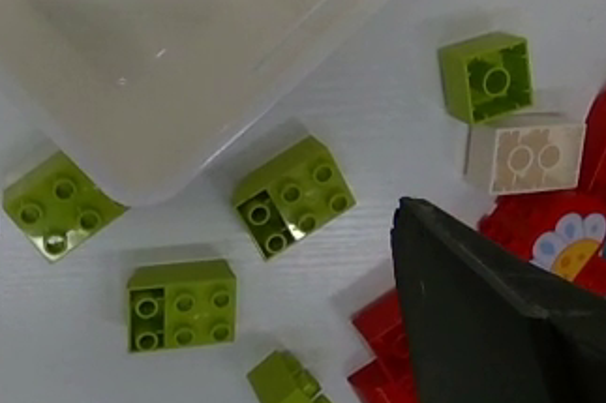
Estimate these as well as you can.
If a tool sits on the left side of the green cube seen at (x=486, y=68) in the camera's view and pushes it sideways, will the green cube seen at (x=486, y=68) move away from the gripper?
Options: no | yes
yes

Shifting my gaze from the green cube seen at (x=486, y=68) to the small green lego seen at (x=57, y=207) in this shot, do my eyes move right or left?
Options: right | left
left

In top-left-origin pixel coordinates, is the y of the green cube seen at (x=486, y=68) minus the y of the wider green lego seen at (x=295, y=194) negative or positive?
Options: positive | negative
negative

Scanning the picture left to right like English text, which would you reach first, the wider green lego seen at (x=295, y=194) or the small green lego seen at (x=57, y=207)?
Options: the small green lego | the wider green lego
the small green lego

